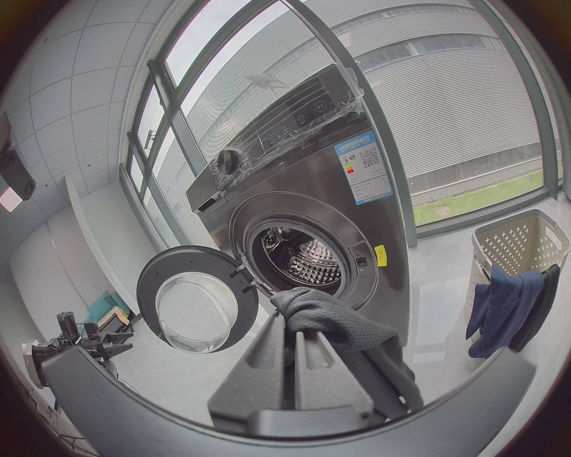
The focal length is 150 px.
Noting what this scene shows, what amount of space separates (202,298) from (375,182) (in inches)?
22.38

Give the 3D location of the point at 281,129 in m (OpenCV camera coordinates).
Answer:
(-0.009, -0.178, 0.250)

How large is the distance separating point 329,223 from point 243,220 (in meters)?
0.247

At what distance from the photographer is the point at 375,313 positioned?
37.5cm

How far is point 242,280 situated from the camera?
1.718ft

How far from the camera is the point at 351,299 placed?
15.55 inches

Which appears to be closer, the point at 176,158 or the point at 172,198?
the point at 176,158

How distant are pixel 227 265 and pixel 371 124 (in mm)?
539

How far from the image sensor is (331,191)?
10.87 inches

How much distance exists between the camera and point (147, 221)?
9.441 feet

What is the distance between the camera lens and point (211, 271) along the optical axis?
1.585 ft

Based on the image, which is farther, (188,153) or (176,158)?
(176,158)

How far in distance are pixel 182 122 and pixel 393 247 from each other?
2037 mm

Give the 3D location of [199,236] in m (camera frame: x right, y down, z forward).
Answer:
(-1.351, 0.127, 2.217)

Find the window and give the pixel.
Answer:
[464,108]

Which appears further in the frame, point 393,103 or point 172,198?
point 172,198

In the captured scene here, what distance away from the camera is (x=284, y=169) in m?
0.293

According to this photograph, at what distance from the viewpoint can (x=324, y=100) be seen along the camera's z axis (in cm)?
19.5
